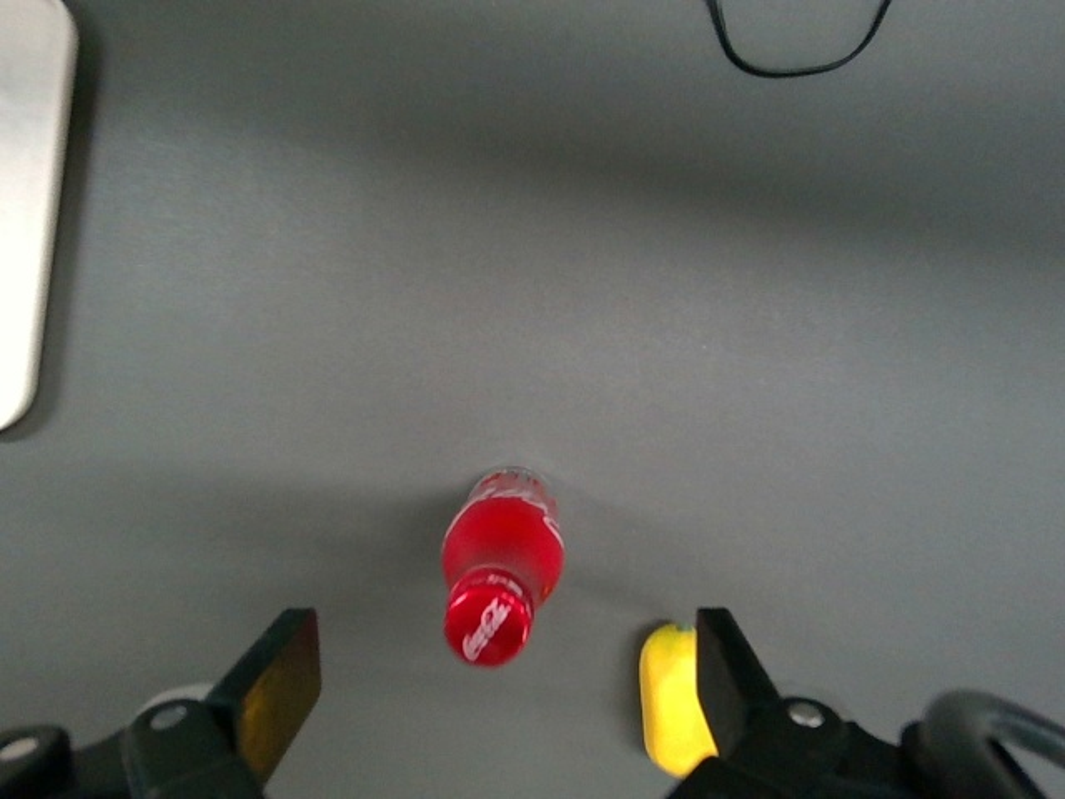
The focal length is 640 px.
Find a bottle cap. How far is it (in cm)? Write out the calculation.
Location: (490, 608)
Edges: (479, 665), (498, 570)
Apparent size = √((498 - 479)² + (665 - 570)²) = 97 px
Real size ≈ 2.9 cm
Depth = focal length × real size / apparent size = 640 × 2.9 / 97 = 19.1 cm
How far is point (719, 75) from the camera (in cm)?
37.6
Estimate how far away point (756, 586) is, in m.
0.383
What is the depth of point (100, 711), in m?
0.379
